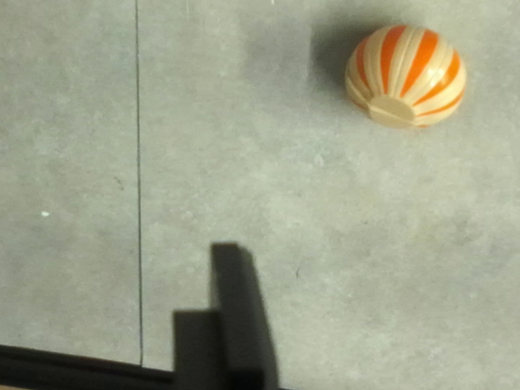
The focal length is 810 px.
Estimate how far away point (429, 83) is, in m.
0.363
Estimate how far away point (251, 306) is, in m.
0.125
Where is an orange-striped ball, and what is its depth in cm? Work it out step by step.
Position in the image: (407, 68)
Opposite edges: (347, 69), (465, 85)
Apparent size = √((465 − 347)² + (85 − 69)²) = 119 px
Physical size ≈ 5.4 cm
Distance = focal length × physical size ÷ apparent size = 810 × 5.4 ÷ 119 = 36.8 cm
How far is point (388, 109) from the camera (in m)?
0.377
